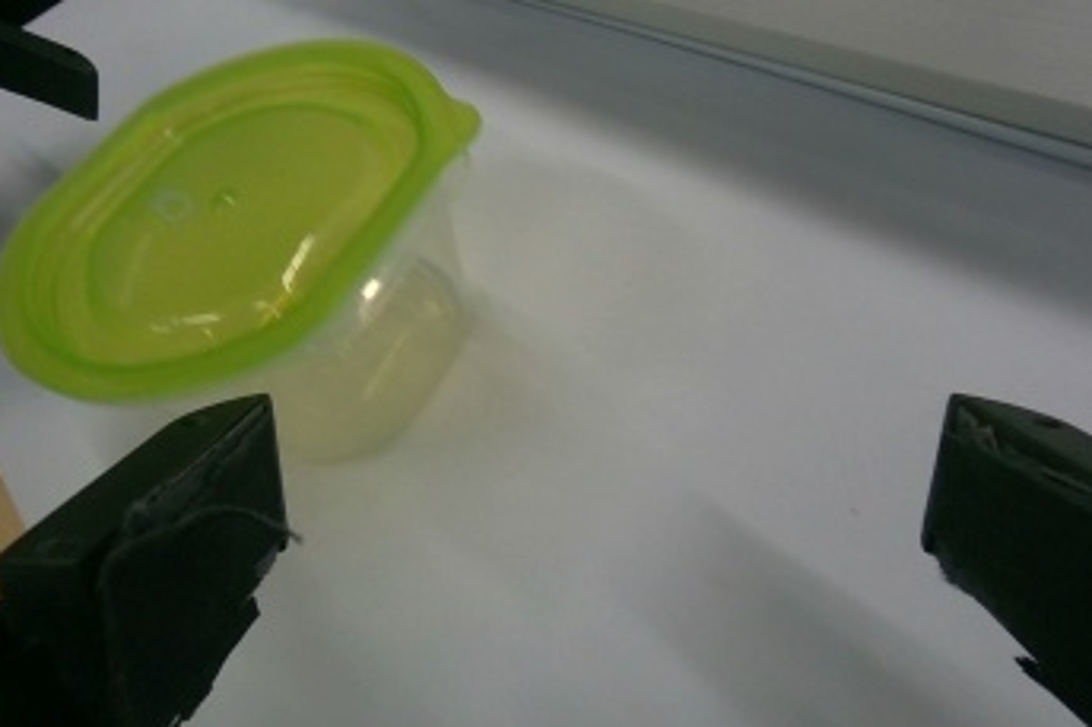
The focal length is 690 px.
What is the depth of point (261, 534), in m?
0.083
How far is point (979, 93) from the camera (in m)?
0.172
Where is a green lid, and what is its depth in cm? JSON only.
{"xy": [204, 239], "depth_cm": 15.5}
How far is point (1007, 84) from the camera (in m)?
0.168
